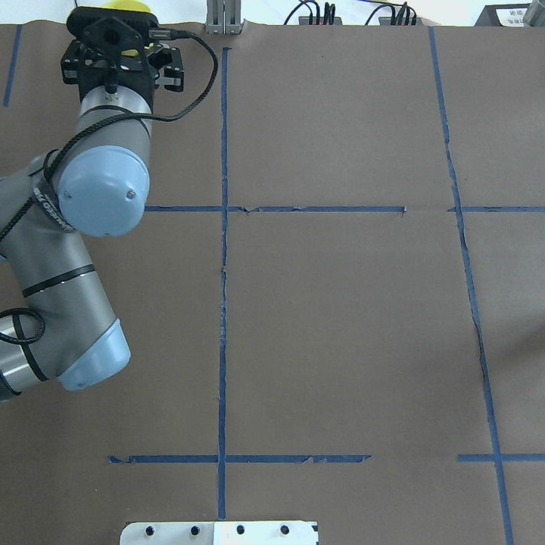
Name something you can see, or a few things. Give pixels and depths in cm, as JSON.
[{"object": "silver metal cup", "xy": [536, 15], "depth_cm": 107.8}, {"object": "aluminium frame post", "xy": [224, 17], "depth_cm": 99.3}]
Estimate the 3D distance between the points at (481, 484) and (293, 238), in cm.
45.5
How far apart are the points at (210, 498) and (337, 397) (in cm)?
23.4
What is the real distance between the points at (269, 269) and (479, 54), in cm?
60.7
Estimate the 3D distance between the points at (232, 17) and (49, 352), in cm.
76.0
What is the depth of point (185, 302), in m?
0.841
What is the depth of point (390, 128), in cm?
95.9
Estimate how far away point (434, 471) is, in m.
0.755
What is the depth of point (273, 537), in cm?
70.7
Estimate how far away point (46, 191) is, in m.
0.497
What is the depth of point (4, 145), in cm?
93.6
